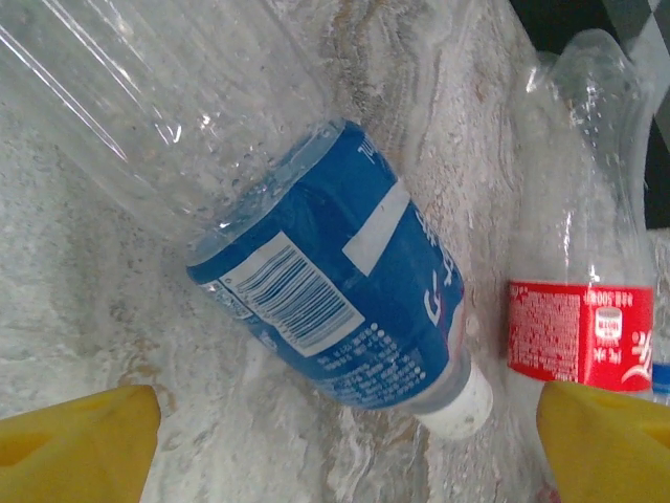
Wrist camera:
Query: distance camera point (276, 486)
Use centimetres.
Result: 15.6
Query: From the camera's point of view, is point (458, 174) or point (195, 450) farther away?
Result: point (458, 174)
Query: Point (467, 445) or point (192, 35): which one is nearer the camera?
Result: point (192, 35)
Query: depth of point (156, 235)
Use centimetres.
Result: 13.5
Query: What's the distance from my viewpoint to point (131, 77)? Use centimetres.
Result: 13.1
